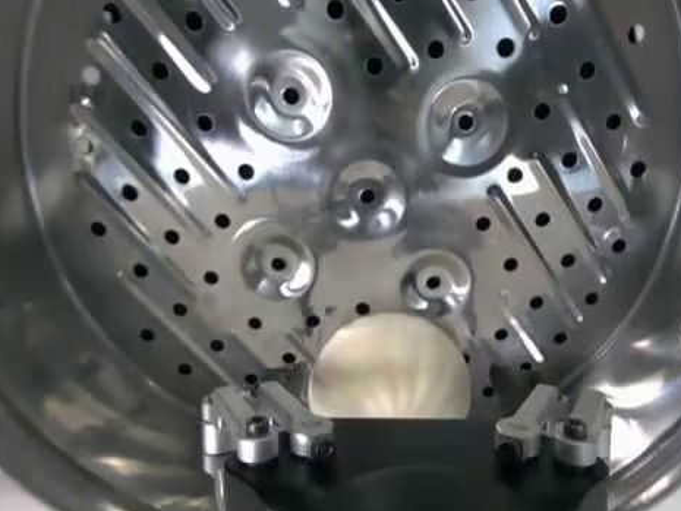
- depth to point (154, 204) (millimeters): 215
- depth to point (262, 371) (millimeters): 244
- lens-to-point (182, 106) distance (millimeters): 199
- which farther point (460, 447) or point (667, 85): point (667, 85)
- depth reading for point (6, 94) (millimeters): 191
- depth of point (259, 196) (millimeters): 212
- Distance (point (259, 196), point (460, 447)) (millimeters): 128
